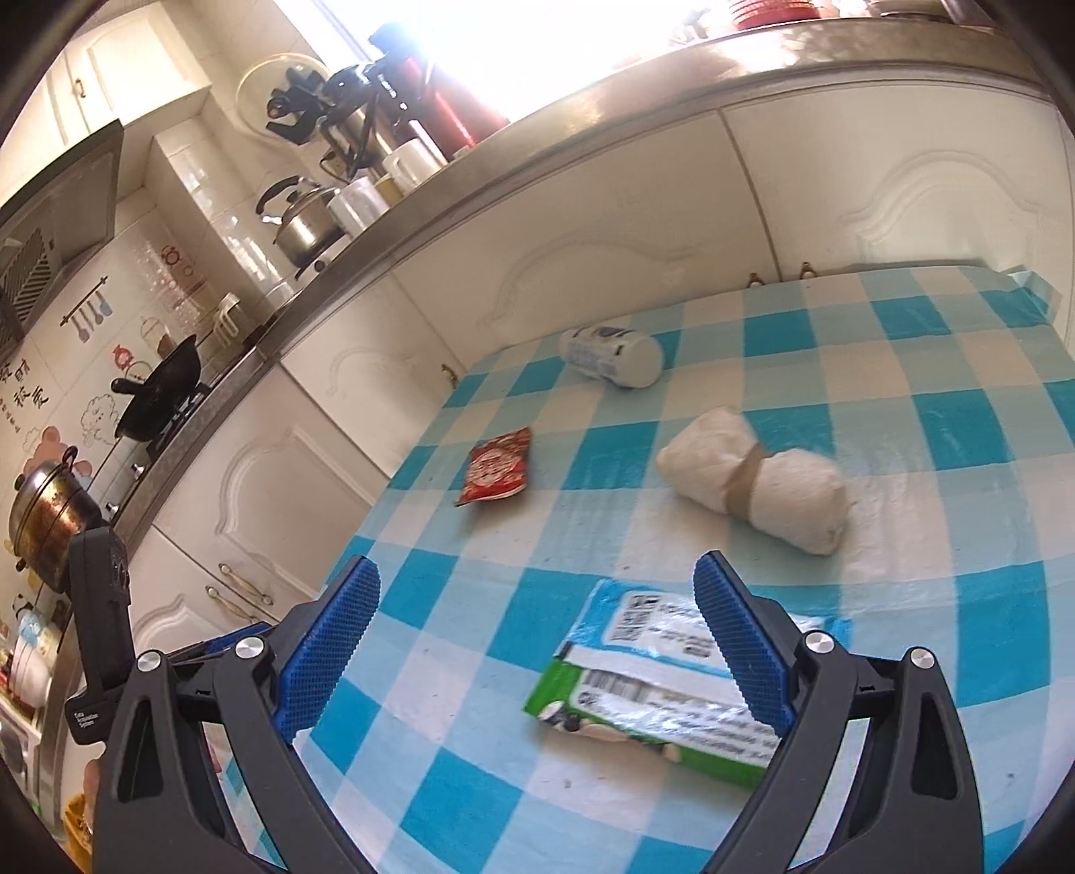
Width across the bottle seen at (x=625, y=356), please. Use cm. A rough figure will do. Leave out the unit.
4

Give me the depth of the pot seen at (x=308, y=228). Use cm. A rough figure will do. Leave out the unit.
71

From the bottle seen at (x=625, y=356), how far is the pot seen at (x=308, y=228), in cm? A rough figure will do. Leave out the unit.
82

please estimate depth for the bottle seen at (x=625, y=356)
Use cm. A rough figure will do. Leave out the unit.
27

